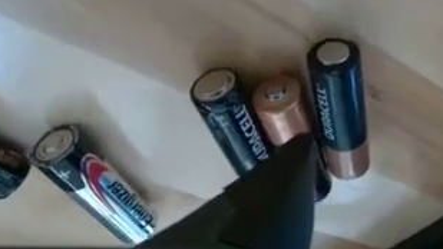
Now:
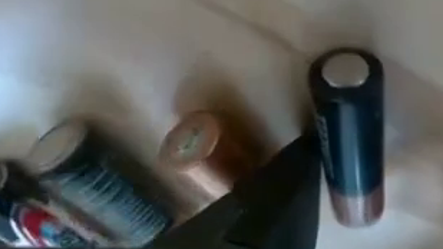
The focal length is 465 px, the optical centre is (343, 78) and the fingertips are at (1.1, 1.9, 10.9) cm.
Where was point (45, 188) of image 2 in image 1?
[106, 144]
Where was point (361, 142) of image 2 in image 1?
[348, 108]
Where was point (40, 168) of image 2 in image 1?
[100, 128]
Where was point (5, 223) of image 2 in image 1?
[75, 172]
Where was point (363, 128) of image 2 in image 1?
[348, 97]
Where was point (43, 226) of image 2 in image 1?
[102, 177]
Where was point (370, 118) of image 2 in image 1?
[353, 89]
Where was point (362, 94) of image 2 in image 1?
[345, 71]
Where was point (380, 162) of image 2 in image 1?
[365, 121]
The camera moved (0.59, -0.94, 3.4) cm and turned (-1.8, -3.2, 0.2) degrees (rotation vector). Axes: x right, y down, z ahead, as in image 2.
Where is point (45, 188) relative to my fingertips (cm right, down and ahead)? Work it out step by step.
In image 1: (106, 144)
Lens distortion: small
Corrected for the turn = (106, 144) rotated by (1.8, 3.2, -0.2) degrees = (139, 128)
Parallax in x = 139 − 45 = 94 px
Pixels from centre = 139 − 343 = -204 px
Depth = (focal length × move right − pixels from centre × move ahead) ÷ parallax = (465 × 0.59 − (-204) × 3.4) ÷ 94 = (274.35 − (-693.6)) ÷ 94 = 967.95 ÷ 94 = 10.3 cm
Right of the camera = (x − centre x) × depth ÷ focal length = (45 − 343) × 10.3 ÷ 465 = -6.6 cm
Down from the camera = (y − centre y) × depth ÷ focal length = (188 − 78) × 10.3 ÷ 465 = 2.4 cm
From the fingertips = (right, down, depth) − fingertips = (-6.6, 2.4, 10.3) − (1.1, 1.9, 10.9) = (-7.7, 0.5, -0.6) cm
Between the fingers? no
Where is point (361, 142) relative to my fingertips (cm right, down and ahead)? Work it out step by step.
In image 1: (348, 108)
Lens distortion: small
Corrected for the turn = (348, 108) rotated by (1.8, 3.2, -0.2) degrees = (374, 93)
Parallax in y = 93 − 142 = -49 px
Pixels from centre = 93 − 78 = 15 px
Depth = (focal length × move down − pixels from centre × move ahead) ÷ parallax = (465 × (-0.94) − 15 × 3.4) ÷ (-49) = (-437.1 − 51) ÷ (-49) = -488.1 ÷ (-49) = 10.0 cm
Right of the camera = (x − centre x) × depth ÷ focal length = (361 − 343) × 10.0 ÷ 465 = 0.4 cm
Down from the camera = (y − centre y) × depth ÷ focal length = (142 − 78) × 10.0 ÷ 465 = 1.4 cm
From the fingertips = (right, down, depth) − fingertips = (0.4, 1.4, 10.0) − (1.1, 1.9, 10.9) = (-0.7, -0.5, -0.9) cm
Between the fingers? yes
